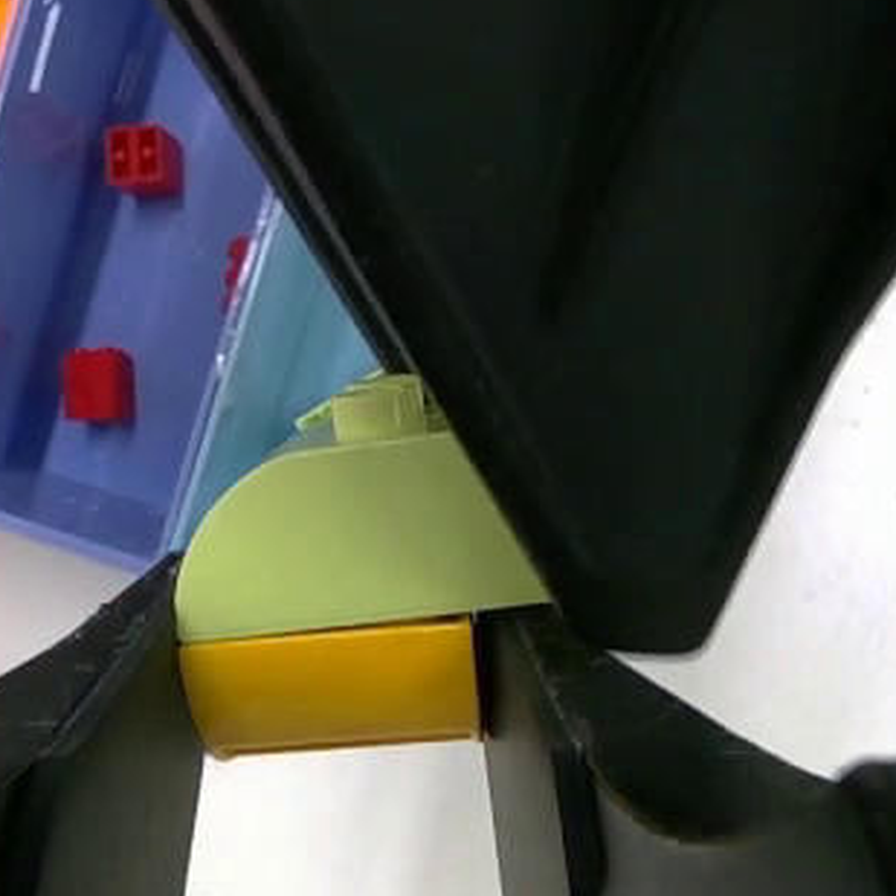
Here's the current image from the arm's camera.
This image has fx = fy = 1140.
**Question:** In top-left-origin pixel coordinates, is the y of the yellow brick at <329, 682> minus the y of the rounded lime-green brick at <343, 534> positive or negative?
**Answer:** positive

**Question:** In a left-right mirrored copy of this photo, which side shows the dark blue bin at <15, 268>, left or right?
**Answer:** right

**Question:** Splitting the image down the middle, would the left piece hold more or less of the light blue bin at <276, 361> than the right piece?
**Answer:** more

